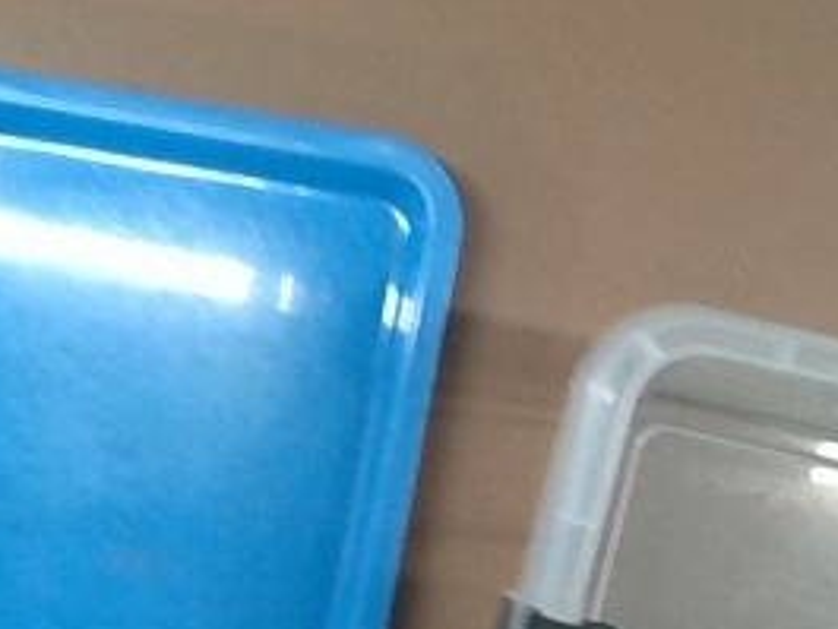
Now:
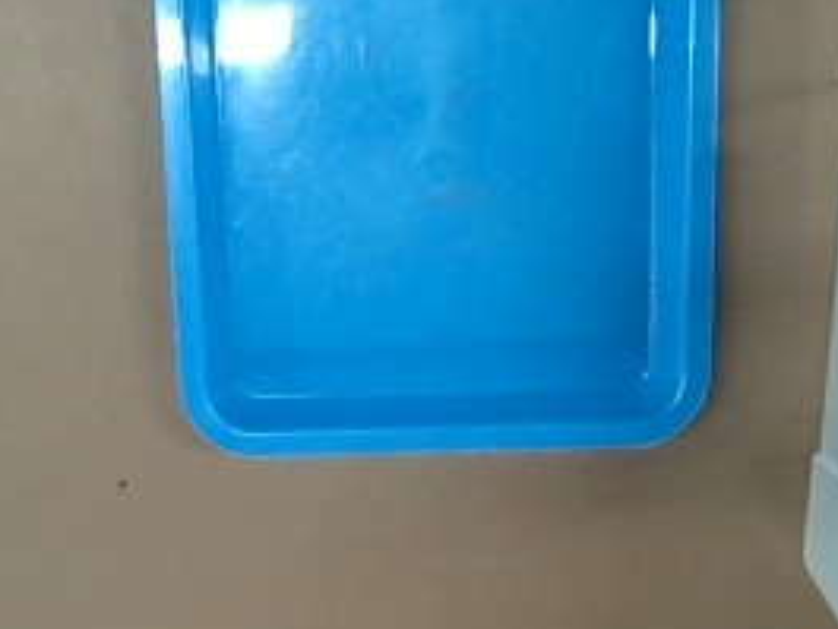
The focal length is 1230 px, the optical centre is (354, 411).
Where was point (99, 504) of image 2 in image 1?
out of view
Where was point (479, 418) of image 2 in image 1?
out of view
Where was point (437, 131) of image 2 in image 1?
[123, 487]
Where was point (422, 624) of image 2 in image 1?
out of view
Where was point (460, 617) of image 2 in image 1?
out of view
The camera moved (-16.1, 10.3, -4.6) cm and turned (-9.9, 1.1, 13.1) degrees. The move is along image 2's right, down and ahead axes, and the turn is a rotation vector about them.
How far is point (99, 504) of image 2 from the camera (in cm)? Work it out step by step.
Match in image 1: out of view, so can't triangulate
Depth by eye ~ 66.5 cm
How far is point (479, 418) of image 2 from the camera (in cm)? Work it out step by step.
Match in image 1: out of view, so can't triangulate
Depth by eye ~ 62.8 cm
